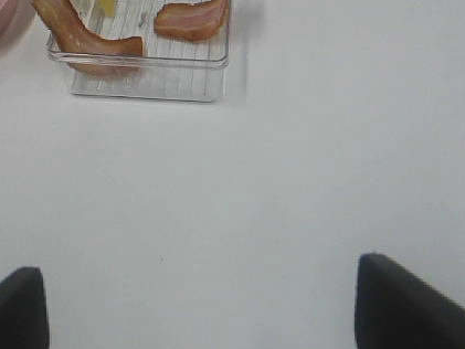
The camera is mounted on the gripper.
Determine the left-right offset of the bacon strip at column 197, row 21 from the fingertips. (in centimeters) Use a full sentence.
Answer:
The sideways correction needed to align the end effector with the bacon strip at column 197, row 21 is 1.1 centimeters to the right.
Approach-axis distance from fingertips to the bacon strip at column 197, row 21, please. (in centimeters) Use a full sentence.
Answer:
The gripper's remaining advance to be level with the bacon strip at column 197, row 21 is 36.9 centimeters.
